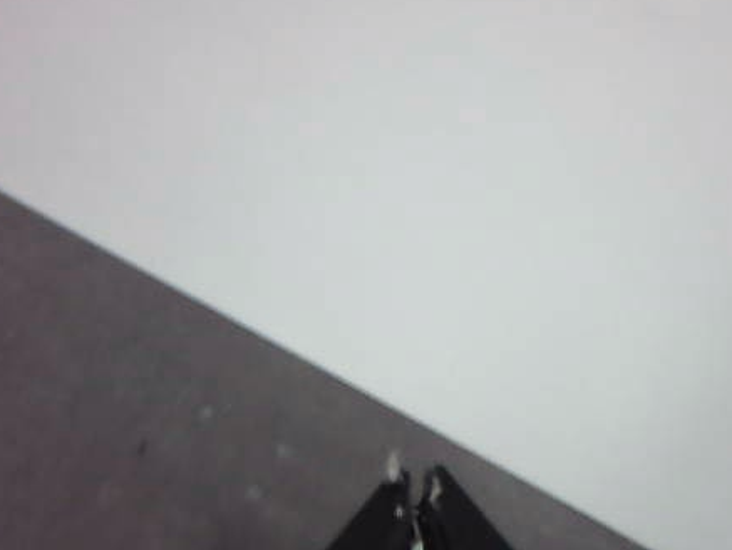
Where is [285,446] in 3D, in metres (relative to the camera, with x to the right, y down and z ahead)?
(-0.062, 0.133, 0.588)

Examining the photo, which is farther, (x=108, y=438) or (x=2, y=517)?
(x=108, y=438)

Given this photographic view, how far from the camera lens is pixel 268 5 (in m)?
0.672

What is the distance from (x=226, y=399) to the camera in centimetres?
60.3

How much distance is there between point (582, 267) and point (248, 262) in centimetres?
32.6

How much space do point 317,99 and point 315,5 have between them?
7.7 cm

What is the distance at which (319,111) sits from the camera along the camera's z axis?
0.697 metres

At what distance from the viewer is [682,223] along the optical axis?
73.1 cm

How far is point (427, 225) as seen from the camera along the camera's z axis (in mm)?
729

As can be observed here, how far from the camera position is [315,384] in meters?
0.731

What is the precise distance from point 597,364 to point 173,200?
0.450m

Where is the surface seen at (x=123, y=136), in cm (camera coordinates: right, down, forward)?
(-21.5, -12.2, 70.2)

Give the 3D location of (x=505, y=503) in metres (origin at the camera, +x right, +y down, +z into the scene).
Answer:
(0.135, 0.224, 0.727)

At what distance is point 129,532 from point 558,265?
0.480 m

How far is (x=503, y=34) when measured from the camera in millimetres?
680

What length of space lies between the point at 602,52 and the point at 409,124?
0.185 meters

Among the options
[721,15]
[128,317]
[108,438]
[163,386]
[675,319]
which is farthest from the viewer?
[675,319]

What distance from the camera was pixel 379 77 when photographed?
0.689m

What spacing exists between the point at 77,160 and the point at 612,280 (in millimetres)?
515

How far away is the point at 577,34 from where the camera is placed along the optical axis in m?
0.680

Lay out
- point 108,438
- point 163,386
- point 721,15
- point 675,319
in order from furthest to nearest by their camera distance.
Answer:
1. point 675,319
2. point 721,15
3. point 163,386
4. point 108,438

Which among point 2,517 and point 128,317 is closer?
point 2,517

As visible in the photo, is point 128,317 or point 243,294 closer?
point 128,317
